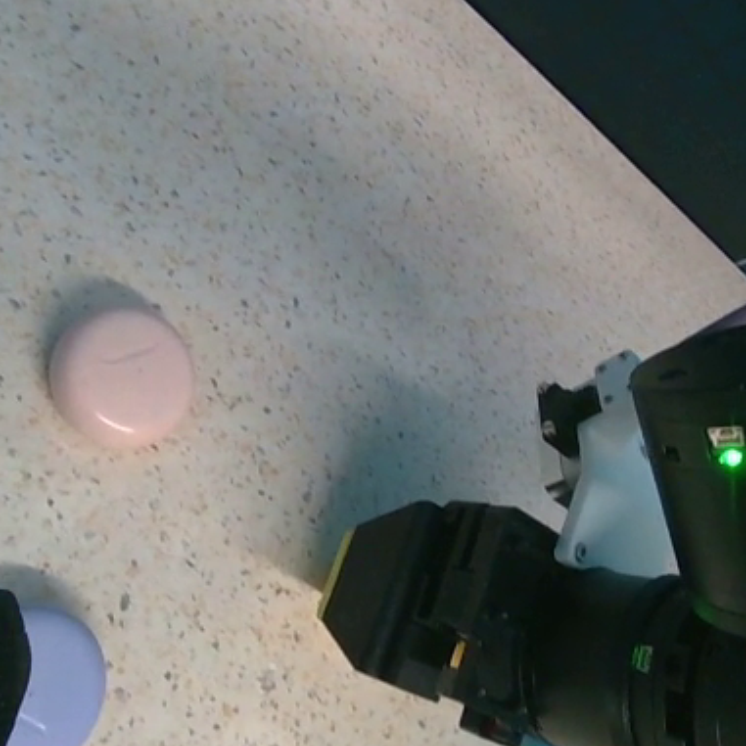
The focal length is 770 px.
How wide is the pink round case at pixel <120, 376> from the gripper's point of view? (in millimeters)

Something like 47 millimeters.

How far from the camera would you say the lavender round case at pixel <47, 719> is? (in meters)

Around 0.211 meters.

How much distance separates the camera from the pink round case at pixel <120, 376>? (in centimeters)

About 25.1 centimeters.

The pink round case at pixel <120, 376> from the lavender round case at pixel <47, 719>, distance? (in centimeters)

Looks like 10.3 centimeters.

